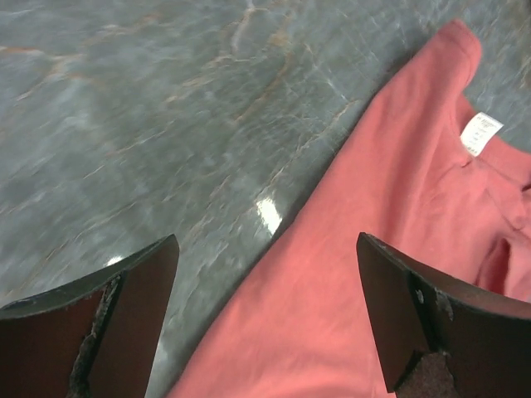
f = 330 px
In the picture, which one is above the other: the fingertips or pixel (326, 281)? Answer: In the picture, the fingertips are above pixel (326, 281).
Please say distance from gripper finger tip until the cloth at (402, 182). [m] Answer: The cloth is 0.156 metres away.
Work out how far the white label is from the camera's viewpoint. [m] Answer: About 0.276 metres from the camera.
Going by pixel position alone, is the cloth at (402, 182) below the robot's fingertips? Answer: No.
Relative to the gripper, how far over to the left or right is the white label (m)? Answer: My estimate is 0.184 metres right.
